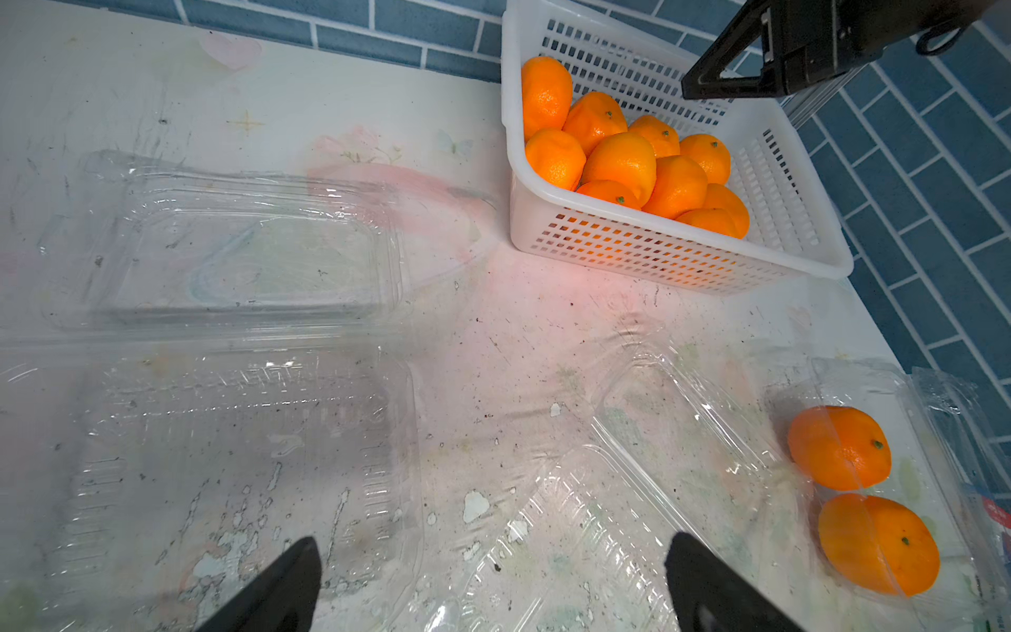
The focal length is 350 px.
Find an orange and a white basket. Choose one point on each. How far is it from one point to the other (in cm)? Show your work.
Orange: pixel (879, 547), depth ≈ 29.1 cm
White basket: pixel (570, 227), depth ≈ 29.8 cm
Offset in the image plane ≈ 35.4 cm
Depth offset = 29.8 − 29.1 = 0.7 cm
Straight-line distance = √(offset in the image plane² + depth offset²) = √(35.4² + 0.7²) = 35.4 cm
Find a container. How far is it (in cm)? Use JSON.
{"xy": [208, 396], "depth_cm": 23.4}
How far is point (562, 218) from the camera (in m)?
0.290
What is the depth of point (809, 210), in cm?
36.6
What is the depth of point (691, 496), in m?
0.311
